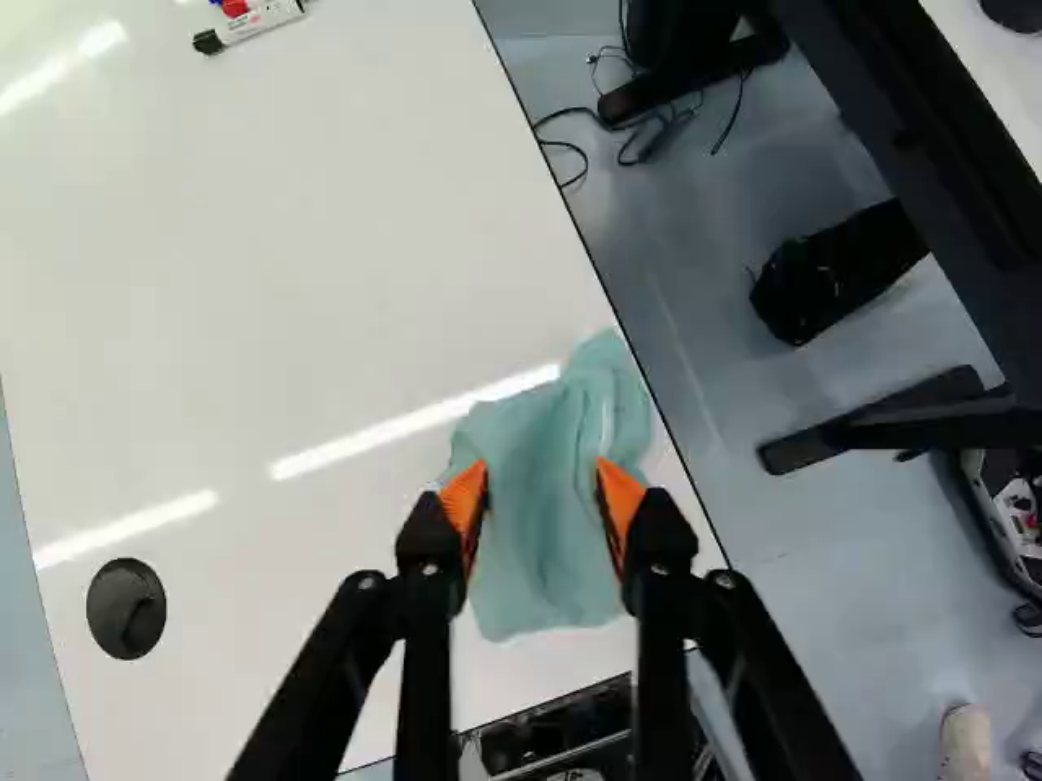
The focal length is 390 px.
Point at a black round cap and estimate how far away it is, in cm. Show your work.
Position in the image: (124, 609)
Edge pixels: (126, 558), (126, 659)
Size in the image = 659 - 558 = 101 px
Real size ≈ 8.9 cm
Distance from the camera = focal length × real size / size in the image = 390 × 8.9 / 101 = 34.4 cm
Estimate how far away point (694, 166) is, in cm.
113.8
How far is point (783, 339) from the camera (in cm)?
105.0
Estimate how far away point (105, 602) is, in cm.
34.0
